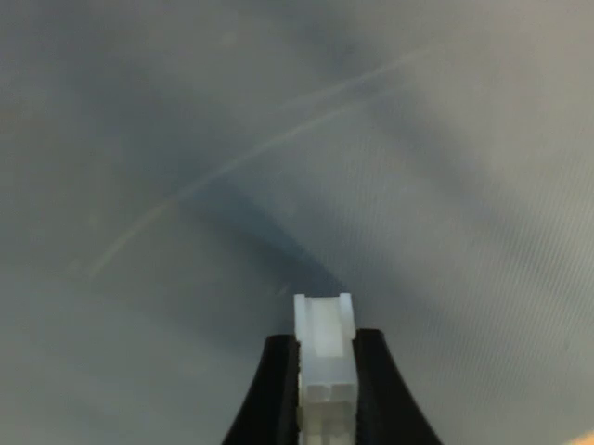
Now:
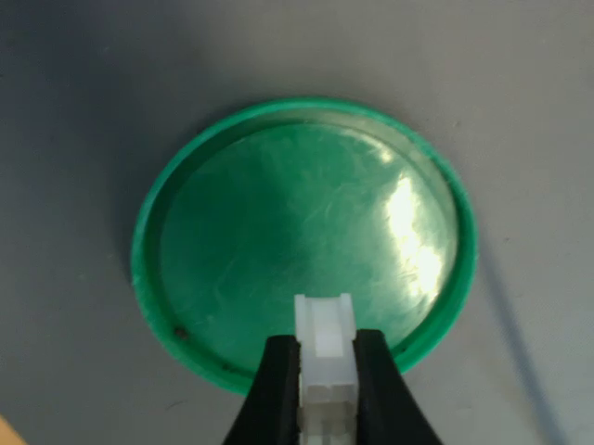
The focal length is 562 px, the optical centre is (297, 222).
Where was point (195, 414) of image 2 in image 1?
out of view
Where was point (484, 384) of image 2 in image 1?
out of view
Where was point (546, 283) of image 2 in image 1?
out of view
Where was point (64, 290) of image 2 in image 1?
out of view
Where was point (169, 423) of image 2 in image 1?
out of view
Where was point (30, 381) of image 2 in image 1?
out of view
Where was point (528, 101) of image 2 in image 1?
out of view
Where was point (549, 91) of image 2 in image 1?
out of view
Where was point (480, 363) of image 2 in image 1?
out of view
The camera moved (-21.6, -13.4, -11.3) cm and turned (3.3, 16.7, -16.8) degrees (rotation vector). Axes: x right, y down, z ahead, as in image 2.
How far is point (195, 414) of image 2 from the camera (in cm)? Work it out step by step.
Match in image 1: out of view, so can't triangulate
Depth: about 17.1 cm
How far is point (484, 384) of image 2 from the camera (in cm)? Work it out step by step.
Match in image 1: out of view, so can't triangulate
Depth: about 17.2 cm
